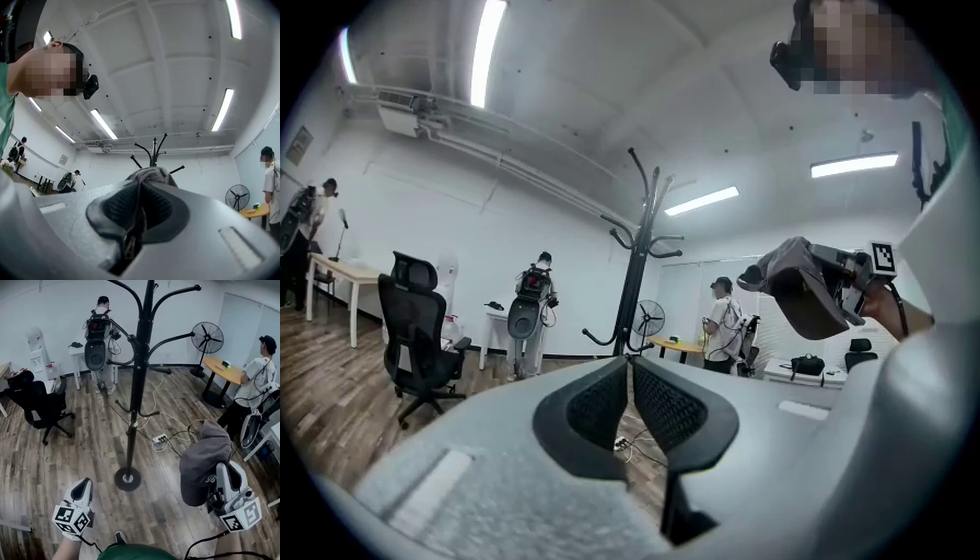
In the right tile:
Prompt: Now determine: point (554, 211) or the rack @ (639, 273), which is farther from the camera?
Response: point (554, 211)

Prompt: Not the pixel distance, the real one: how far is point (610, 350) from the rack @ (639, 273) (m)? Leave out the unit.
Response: 3.300

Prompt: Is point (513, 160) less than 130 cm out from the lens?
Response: no

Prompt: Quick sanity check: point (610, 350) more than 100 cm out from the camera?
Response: yes

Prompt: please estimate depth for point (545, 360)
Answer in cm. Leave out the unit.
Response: 249.9

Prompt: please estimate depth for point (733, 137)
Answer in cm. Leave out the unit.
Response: 185.9

